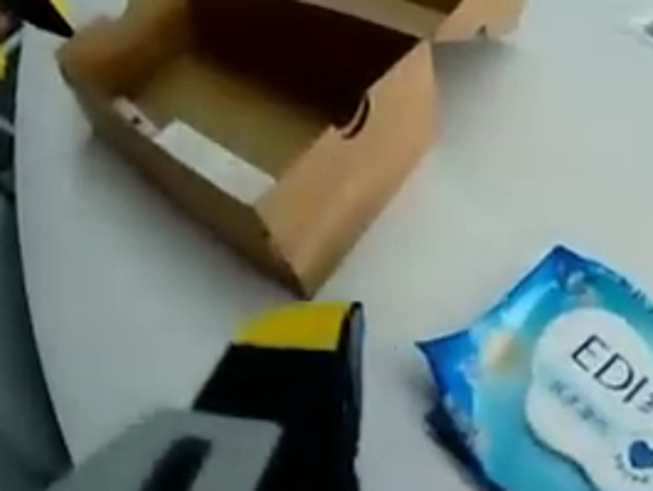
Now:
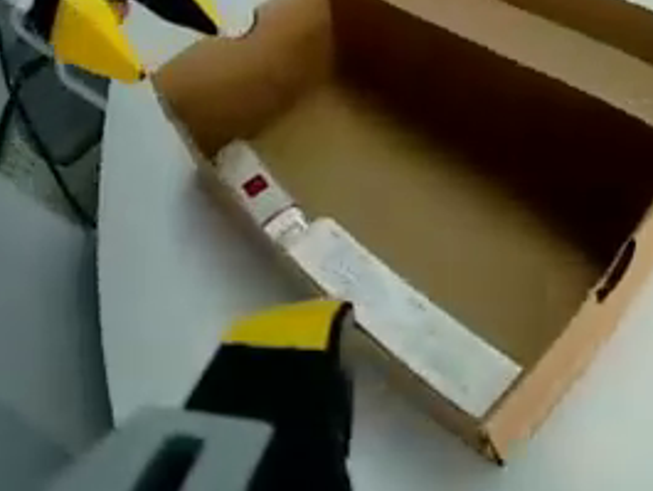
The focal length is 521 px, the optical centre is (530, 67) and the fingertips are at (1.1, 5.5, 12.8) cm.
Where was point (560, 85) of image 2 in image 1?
[338, 14]
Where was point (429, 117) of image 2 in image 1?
[264, 66]
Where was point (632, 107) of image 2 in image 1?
[387, 22]
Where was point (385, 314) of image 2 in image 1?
[211, 167]
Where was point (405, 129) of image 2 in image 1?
[250, 80]
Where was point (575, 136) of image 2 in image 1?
[356, 58]
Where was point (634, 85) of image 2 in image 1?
[402, 15]
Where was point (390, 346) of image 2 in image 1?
[213, 185]
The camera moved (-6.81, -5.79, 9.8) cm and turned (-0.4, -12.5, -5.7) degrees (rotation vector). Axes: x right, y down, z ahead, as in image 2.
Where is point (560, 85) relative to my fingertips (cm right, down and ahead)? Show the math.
In image 1: (338, 14)
Lens distortion: too large to triangulate
Depth by eye ~ 26.7 cm
Right of the camera = (x - centre x) * depth / focal length = (560 - 530) * 26.7 / 521 = 1.5 cm
Down from the camera = (y - centre y) * depth / focal length = (85 - 67) * 26.7 / 521 = 0.9 cm
Offset = (right, down, depth) - fingertips = (1.5, 0.9, 26.7) - (1.1, 5.5, 12.8) = (0.4, -4.6, 13.9) cm
Between the fingers? no
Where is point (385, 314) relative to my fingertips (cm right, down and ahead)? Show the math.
In image 1: (211, 167)
Lens distortion: too large to triangulate
Depth by eye ~ 18.6 cm
Right of the camera ~ -5.8 cm
Down from the camera ~ 9.9 cm
Offset = (right, down, depth) - fingertips = (-5.8, 9.9, 18.6) - (1.1, 5.5, 12.8) = (-6.9, 4.4, 5.8) cm
Between the fingers? no
